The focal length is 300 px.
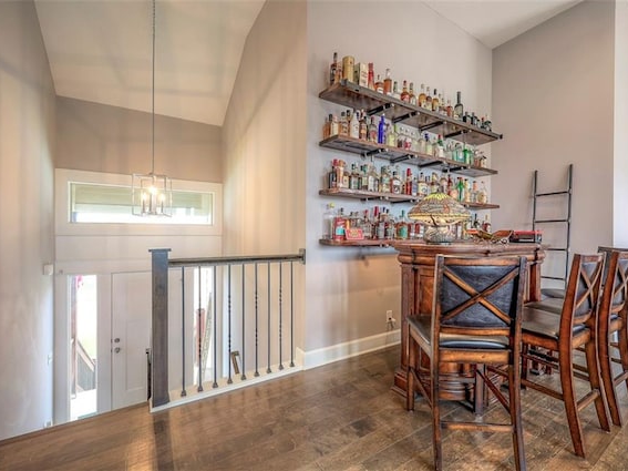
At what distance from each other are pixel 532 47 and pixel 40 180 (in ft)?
19.8

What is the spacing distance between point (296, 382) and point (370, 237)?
136 cm

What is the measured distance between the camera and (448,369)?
6.24 feet

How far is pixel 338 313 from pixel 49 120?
4278 mm

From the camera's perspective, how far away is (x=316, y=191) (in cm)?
255

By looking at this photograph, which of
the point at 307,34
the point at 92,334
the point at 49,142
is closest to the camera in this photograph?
the point at 307,34

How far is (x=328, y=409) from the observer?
1894 millimetres

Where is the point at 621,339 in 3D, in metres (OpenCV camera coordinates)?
(2.00, 0.68, 1.91)

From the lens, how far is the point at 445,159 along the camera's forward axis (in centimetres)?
301

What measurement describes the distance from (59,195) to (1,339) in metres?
2.40

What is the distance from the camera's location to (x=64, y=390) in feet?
14.1

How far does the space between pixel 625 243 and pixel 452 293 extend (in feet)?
10.7

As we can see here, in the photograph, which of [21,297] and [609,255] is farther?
[21,297]

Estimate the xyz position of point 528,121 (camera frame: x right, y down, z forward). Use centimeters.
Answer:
(264, -140, 363)

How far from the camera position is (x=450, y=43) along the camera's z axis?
3500 mm

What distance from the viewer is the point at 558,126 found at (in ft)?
11.1

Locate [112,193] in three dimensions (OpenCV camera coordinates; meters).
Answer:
(-3.01, -0.63, 4.65)

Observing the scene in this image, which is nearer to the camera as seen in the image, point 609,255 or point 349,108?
point 609,255

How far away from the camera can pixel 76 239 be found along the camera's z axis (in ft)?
14.4

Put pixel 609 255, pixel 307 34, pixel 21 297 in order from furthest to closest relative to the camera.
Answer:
pixel 21 297
pixel 307 34
pixel 609 255

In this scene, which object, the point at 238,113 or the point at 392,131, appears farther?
the point at 238,113

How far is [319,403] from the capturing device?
6.43 ft

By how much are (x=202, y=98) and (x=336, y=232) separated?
3651 mm
